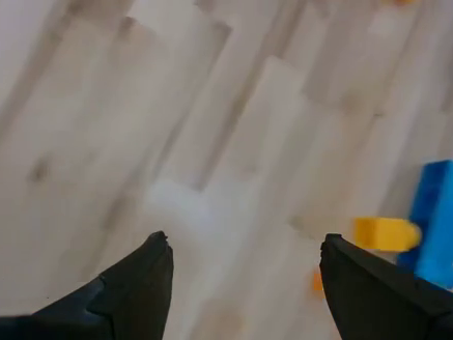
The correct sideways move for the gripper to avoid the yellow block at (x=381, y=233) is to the left.
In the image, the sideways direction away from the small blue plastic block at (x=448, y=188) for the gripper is left.
